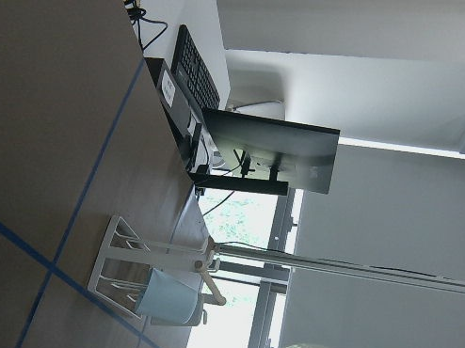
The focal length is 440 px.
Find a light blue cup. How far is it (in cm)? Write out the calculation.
Location: (167, 300)
Edge pixels: (143, 289), (193, 312)
Apparent size = √((193 − 143)² + (312 − 289)²) = 55 px
Physical size ≈ 8.7 cm
Distance from the camera = focal length × physical size / apparent size = 440 × 8.7 / 55 = 69.6 cm
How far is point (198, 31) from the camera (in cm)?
129.1
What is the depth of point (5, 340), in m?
0.52
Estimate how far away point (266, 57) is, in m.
2.31
